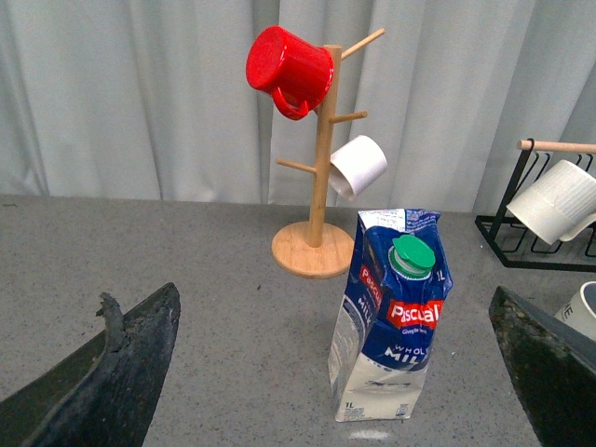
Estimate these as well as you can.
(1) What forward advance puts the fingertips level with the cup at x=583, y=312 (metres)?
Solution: About 0.206 m along the axis.
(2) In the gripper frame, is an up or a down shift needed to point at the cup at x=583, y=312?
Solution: Move down.
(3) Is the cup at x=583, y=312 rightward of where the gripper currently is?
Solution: yes
